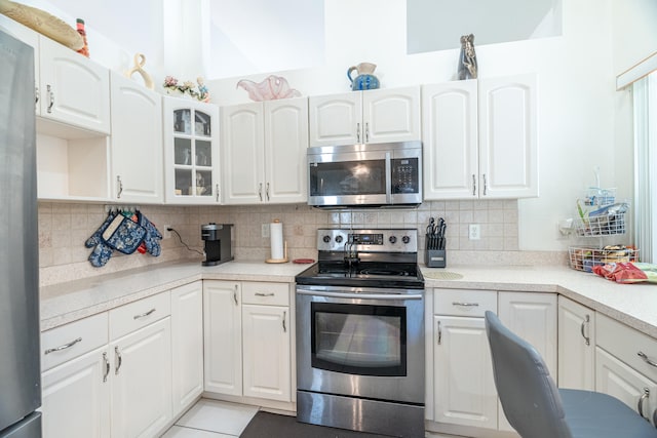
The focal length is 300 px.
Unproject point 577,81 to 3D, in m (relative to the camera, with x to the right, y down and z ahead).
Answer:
(1.70, -0.94, 2.02)

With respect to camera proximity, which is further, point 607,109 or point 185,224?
point 185,224

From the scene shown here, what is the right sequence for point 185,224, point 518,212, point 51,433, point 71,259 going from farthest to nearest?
point 185,224 > point 518,212 > point 71,259 > point 51,433

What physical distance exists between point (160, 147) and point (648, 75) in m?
3.02

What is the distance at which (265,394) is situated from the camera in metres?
1.90

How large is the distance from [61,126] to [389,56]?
2.15m

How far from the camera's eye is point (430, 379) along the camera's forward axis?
1698mm

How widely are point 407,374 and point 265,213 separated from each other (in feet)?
5.31

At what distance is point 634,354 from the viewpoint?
1048 mm

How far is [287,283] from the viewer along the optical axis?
1852mm

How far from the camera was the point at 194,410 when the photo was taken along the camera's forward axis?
194 centimetres

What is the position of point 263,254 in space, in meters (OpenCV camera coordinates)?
(-0.56, 0.31, 2.55)

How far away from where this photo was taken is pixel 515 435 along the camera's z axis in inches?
64.9

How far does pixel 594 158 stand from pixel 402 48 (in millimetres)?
1552

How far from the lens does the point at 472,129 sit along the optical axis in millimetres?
1896

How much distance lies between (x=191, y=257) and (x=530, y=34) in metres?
3.34

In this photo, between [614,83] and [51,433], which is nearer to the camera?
[51,433]

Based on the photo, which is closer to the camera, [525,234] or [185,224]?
[525,234]

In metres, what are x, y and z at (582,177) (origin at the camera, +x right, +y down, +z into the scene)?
(1.74, -0.28, 2.02)

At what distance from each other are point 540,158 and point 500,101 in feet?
1.87

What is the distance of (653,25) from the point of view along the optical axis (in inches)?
65.0

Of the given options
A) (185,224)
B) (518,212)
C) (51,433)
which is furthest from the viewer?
(185,224)

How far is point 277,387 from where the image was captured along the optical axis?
188 centimetres
